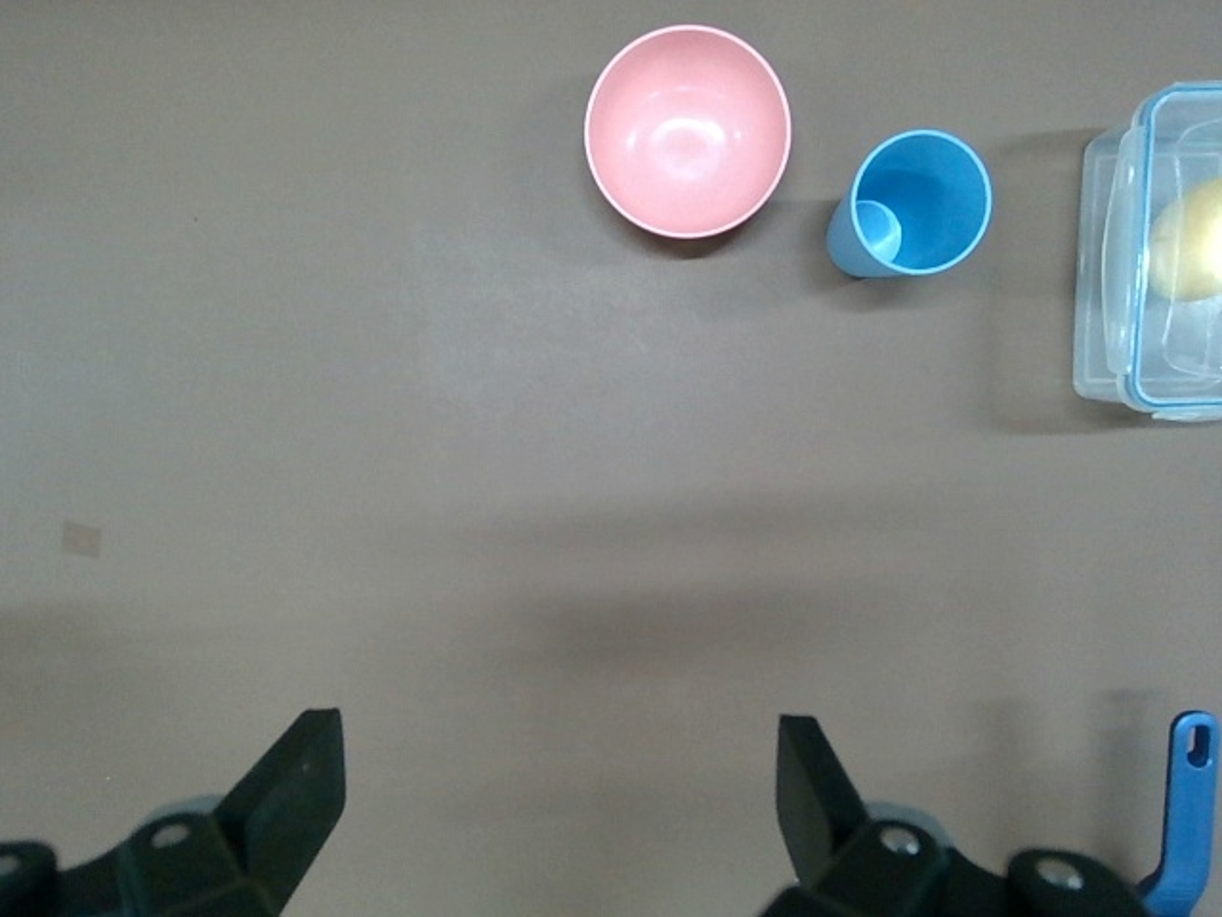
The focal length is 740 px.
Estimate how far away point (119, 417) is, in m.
0.558
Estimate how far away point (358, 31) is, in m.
0.530
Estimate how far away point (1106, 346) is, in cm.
49.3
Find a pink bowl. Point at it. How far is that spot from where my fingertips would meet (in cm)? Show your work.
Where the fingertips would meet: pixel (567, 730), depth: about 16.4 cm
Pink bowl: pixel (690, 132), depth: about 52.1 cm
Forward = object depth - fingertip depth = 52.1 - 16.4 = 35.7 cm
Right of the fingertips: about 6.3 cm
Down from the fingertips: about -29.2 cm
Straight-line distance = sqrt(forward^2 + right^2 + down^2) = sqrt(35.7^2 + 6.3^2 + (-29.2)^2) = 46.5 cm
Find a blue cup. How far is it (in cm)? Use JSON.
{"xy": [913, 211], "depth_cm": 50.8}
